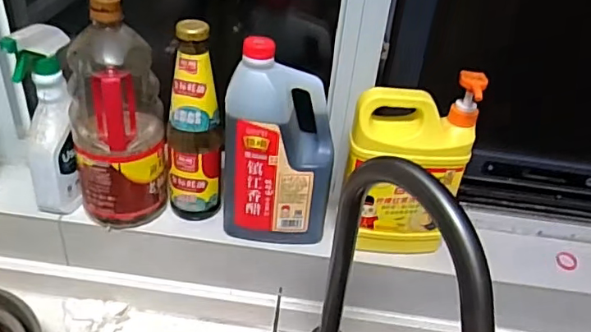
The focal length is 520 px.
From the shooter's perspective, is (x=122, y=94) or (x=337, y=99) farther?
(x=337, y=99)

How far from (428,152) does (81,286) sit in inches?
20.16

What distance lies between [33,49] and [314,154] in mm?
347

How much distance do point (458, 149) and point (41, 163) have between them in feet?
1.67

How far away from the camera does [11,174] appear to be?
748 millimetres

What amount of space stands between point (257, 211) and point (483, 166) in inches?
13.88

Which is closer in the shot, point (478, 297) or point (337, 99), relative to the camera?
point (478, 297)

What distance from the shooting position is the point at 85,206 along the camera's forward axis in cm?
69.3

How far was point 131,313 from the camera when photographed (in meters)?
0.74

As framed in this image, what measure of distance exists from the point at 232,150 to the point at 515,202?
0.44 m

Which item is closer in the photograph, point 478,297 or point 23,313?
point 478,297

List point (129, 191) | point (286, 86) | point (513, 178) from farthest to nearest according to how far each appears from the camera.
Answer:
point (513, 178) > point (129, 191) > point (286, 86)

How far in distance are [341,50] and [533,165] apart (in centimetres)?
34.8

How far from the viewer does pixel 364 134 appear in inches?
24.10

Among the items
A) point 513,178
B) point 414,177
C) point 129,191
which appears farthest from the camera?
point 513,178

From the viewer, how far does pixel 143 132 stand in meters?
0.64

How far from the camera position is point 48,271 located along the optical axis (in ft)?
2.43

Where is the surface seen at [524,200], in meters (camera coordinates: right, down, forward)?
(0.342, 0.051, 0.785)

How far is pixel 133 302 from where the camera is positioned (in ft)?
2.45

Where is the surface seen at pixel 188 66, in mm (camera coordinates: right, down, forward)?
(-125, -115, 610)

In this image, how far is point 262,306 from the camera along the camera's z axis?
726 mm

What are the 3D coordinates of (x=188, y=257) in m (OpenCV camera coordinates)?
(-0.155, 0.133, 0.760)

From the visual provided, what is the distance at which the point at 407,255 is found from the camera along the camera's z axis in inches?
26.49
